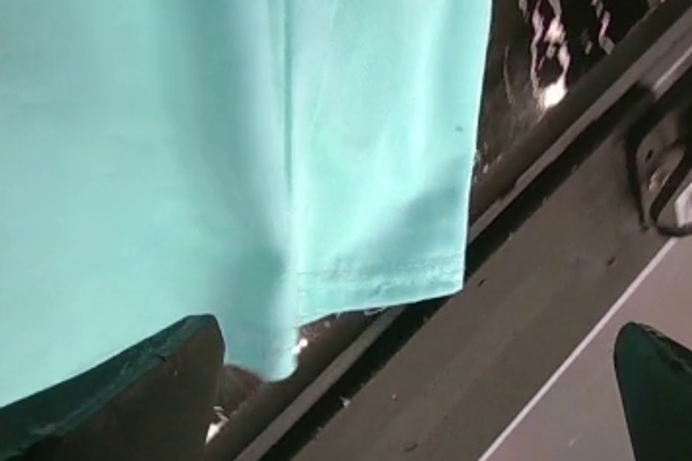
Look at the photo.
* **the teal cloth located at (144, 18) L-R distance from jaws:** left 7 centimetres
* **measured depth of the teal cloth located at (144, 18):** 19 centimetres
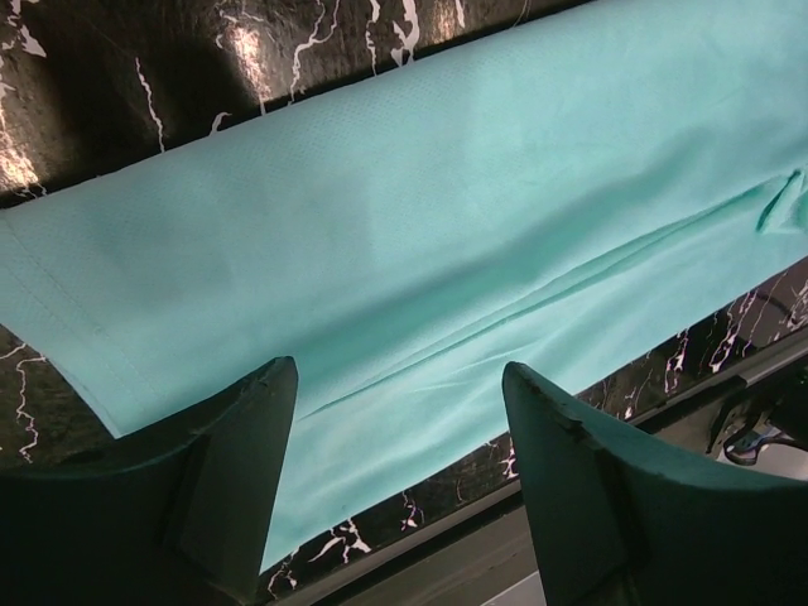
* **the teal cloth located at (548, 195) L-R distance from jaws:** right 7 centimetres
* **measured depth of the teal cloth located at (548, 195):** 22 centimetres
